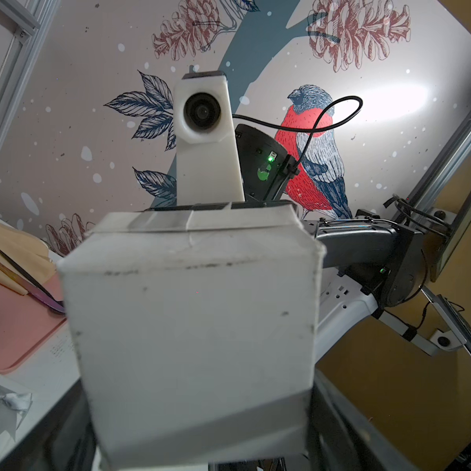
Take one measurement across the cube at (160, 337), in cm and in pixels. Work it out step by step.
Physical size ≈ 6.7 cm
Edge pixels: (74, 345), (319, 325)
Size in pixels = √((319 − 74)² + (345 − 325)²) = 246 px
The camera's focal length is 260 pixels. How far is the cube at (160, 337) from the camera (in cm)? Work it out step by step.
Distance = focal length × physical size / size in pixels = 260 × 6.7 / 246 = 7.1 cm
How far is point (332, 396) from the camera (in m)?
0.077
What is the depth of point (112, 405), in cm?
7.7
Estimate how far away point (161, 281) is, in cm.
6.7
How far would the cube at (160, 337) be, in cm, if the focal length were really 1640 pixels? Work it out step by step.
Distance = focal length × physical size / size in pixels = 1640 × 6.7 / 246 = 44.7 cm
